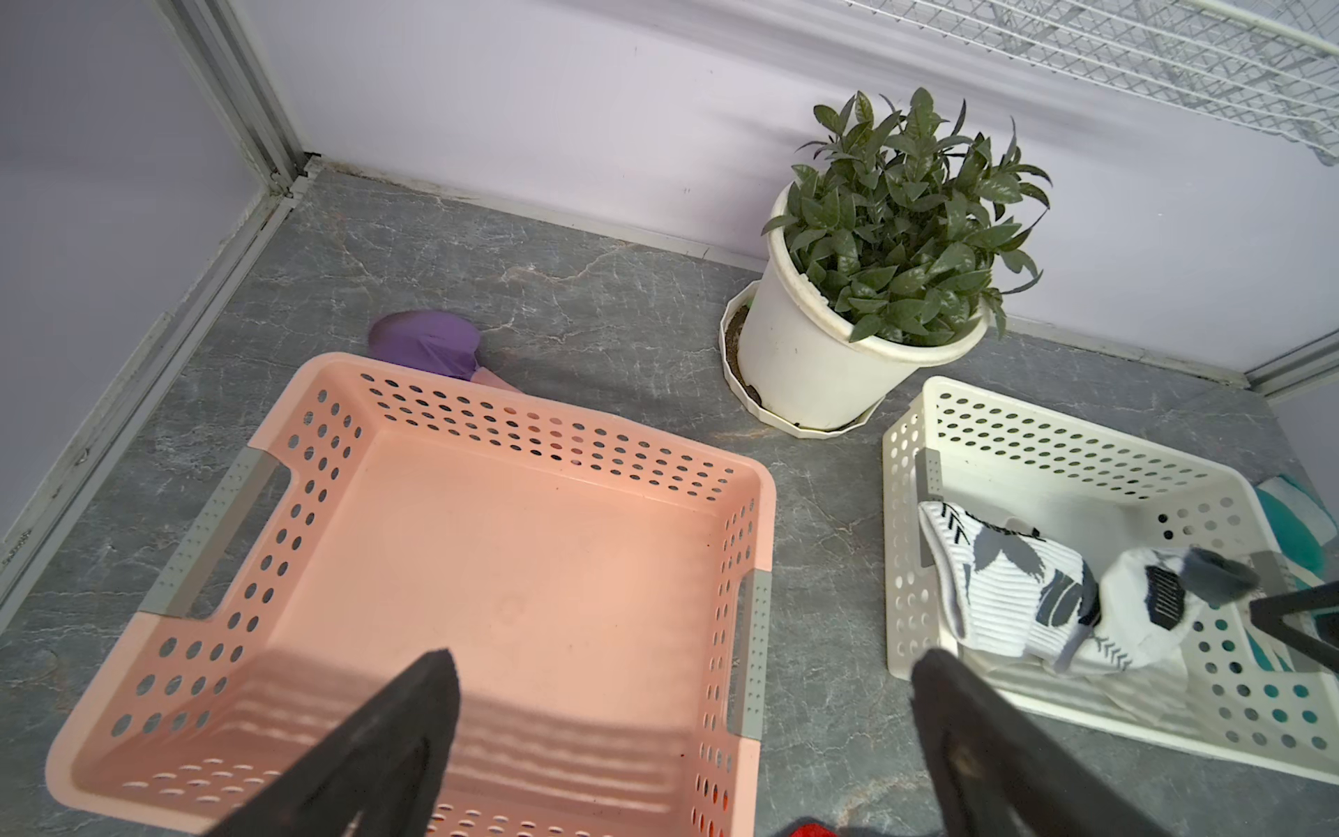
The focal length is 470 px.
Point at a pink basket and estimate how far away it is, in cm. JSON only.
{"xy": [527, 533], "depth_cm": 33.9}
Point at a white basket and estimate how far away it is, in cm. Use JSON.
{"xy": [1113, 492], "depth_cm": 43.2}
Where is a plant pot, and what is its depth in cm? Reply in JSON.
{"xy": [816, 376], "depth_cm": 35.3}
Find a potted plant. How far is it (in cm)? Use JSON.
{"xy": [890, 231], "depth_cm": 31.6}
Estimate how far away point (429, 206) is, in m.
0.459
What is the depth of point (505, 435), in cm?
33.2
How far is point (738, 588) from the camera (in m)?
0.300
